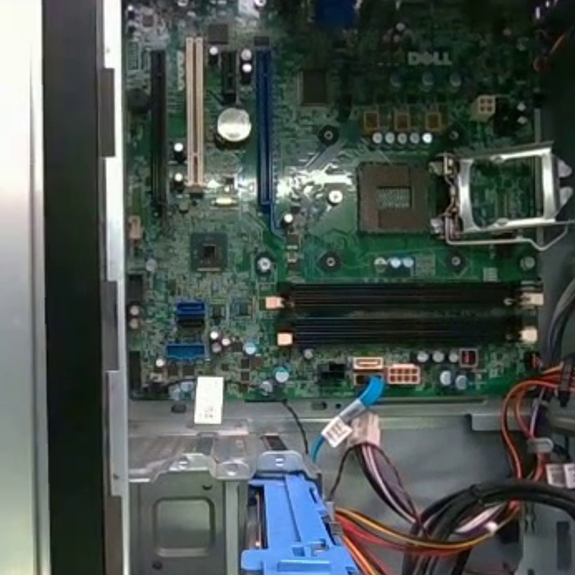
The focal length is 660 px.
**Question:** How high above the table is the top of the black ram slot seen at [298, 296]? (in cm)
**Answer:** 2 cm.

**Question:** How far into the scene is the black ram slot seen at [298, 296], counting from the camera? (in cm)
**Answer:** 38 cm.

